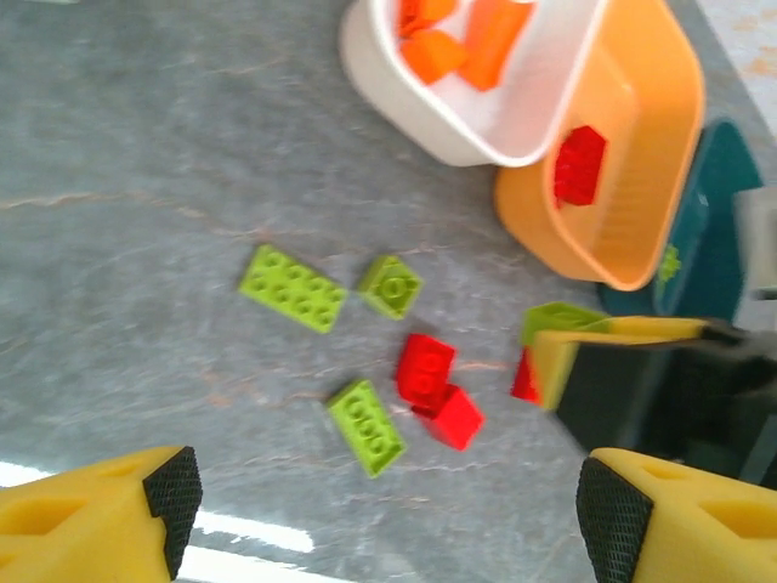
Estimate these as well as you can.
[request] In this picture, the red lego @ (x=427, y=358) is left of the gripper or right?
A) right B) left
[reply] A
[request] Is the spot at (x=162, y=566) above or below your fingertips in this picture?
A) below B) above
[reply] A
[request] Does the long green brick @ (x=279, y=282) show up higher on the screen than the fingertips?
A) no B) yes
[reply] B
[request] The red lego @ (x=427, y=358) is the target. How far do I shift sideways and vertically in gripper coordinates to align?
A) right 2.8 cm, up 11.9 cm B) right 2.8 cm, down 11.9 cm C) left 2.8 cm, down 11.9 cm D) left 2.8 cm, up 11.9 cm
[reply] B
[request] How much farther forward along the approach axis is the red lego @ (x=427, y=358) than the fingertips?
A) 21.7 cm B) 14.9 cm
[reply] A
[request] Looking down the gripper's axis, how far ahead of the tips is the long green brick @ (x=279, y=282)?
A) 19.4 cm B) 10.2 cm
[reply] A
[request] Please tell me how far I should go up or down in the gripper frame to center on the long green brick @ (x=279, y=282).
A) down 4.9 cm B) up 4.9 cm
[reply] A
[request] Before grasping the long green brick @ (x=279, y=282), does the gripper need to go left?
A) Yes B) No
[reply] A
